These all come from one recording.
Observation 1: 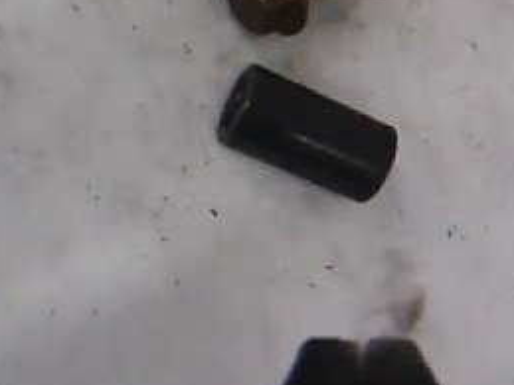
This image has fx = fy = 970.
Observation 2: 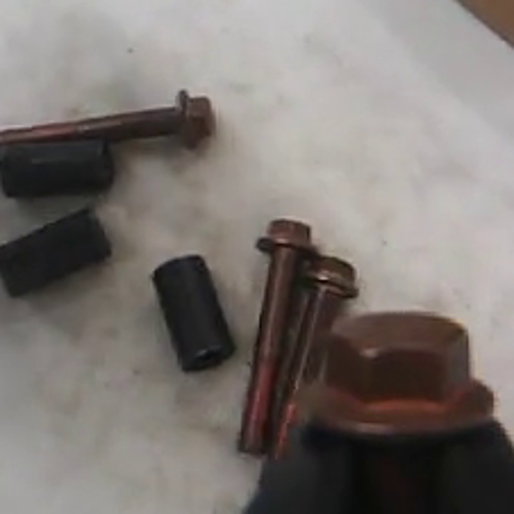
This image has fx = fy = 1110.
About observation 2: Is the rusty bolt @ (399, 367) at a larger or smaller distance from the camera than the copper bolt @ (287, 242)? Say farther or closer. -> closer
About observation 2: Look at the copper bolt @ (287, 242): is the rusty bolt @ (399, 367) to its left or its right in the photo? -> right
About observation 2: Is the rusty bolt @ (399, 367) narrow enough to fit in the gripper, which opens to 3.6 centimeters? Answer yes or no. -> yes
